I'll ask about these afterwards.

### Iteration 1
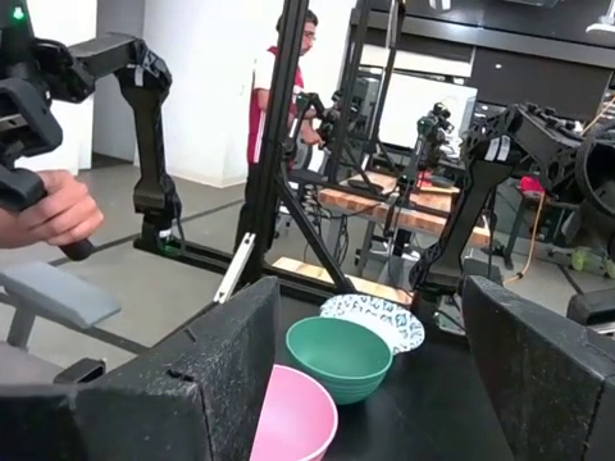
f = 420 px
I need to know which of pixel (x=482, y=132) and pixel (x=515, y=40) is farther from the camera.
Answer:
Pixel (x=515, y=40).

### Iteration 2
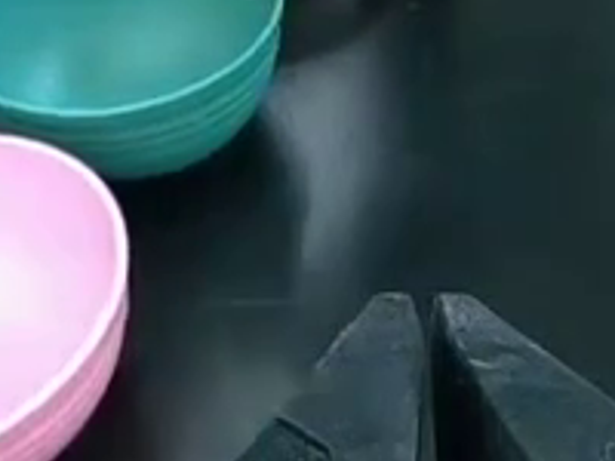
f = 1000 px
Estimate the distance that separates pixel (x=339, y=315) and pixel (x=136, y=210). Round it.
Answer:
About 12 cm.
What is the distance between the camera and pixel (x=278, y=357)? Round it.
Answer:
About 42 cm.
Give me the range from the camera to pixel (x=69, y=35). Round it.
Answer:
About 53 cm.

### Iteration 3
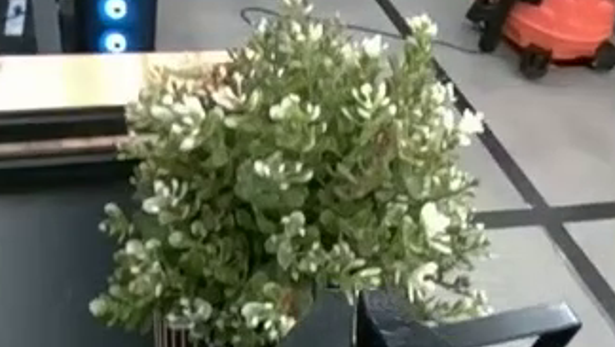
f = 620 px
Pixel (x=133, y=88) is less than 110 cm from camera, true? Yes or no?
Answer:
Yes.
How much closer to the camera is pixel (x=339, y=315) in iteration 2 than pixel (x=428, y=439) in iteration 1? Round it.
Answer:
12 cm.
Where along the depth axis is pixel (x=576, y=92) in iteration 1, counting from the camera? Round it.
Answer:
About 416 cm.
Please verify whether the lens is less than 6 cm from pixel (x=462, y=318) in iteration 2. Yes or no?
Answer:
No.
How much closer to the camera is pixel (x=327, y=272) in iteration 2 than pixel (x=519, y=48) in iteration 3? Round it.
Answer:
221 cm.
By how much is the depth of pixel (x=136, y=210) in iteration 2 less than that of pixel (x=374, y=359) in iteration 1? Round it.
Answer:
14 cm.
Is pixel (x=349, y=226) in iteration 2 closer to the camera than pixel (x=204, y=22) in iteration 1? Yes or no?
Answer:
Yes.
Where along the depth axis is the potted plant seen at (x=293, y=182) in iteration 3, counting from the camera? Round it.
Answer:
About 23 cm.
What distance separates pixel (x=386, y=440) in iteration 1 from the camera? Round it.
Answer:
About 54 cm.
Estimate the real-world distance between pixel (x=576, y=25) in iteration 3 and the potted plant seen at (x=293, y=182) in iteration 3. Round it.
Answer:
About 260 cm.
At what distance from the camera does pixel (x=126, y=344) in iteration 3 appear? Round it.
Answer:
About 40 cm.
